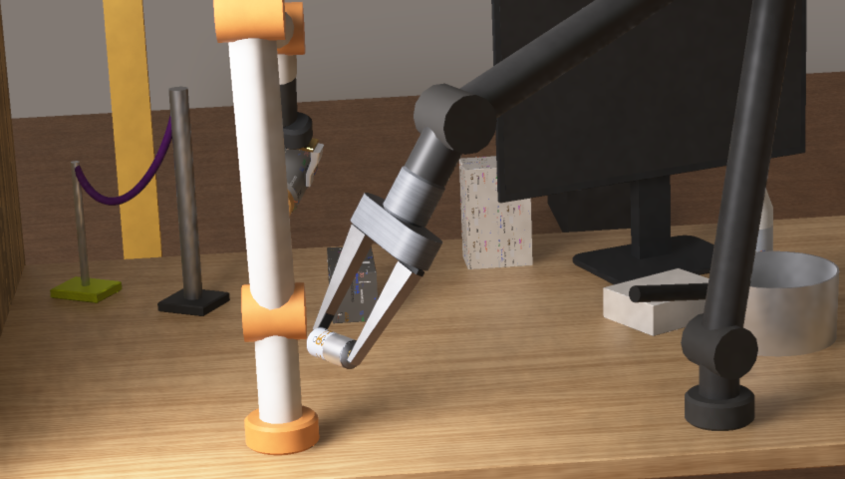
**Could you estimate how much farther the box at <491, 220> is from the camera than the battery at <331, 346> in metres? Just the number.**
0.91

**How far from the camera would you say the pot at <773, 308> is in metres? Just the number.**
2.86

**Taking 1.9 m as the threshold, is the monitor at <638, 119> beyond it from the camera? Reply YES or NO.**
YES.

**The spot at <818, 344> is it farther from camera than the spot at <404, 194>? Reply YES or NO.**
YES.

**How far is the battery at <331, 346> located from the monitor at <638, 119> in metres? Just the number.**
0.98

**Please identify which of the spot at <804, 281> and the spot at <160, 221> is nearest the camera.**
spot at <804, 281>

